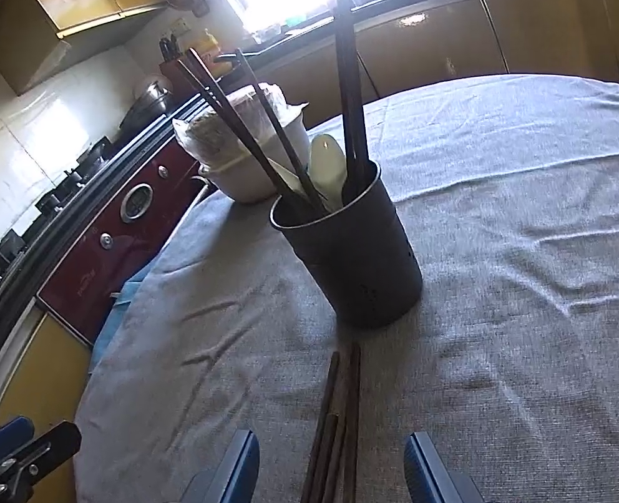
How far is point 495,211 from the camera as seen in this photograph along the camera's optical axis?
1.032 feet

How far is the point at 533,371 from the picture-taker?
192 mm

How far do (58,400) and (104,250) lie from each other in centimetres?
27.7

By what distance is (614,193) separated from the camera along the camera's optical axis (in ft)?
0.85

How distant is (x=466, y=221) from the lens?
323mm

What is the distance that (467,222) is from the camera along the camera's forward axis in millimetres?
322

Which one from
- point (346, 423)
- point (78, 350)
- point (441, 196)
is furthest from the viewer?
point (78, 350)

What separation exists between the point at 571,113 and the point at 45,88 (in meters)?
1.62

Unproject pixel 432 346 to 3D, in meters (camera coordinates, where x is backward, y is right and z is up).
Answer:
(-0.243, 0.083, -0.062)

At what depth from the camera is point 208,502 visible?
0.07 metres

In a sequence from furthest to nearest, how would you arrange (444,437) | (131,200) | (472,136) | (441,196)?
(131,200) > (472,136) > (441,196) > (444,437)

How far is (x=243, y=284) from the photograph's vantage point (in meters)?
0.42

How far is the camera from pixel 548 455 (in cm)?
15.0

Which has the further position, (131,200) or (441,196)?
(131,200)

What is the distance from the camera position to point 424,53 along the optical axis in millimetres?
1045

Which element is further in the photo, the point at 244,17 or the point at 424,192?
the point at 244,17

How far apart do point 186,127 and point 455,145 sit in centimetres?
39.9

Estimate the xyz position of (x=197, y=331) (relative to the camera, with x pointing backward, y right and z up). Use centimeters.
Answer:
(-40.0, -12.3, -8.4)

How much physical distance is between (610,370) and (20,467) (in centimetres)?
31.5

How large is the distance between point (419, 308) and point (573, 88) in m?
0.46

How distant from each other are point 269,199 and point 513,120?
36.1 cm

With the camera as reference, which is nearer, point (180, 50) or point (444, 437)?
point (444, 437)

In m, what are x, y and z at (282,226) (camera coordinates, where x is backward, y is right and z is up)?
(-0.265, -0.018, 0.018)
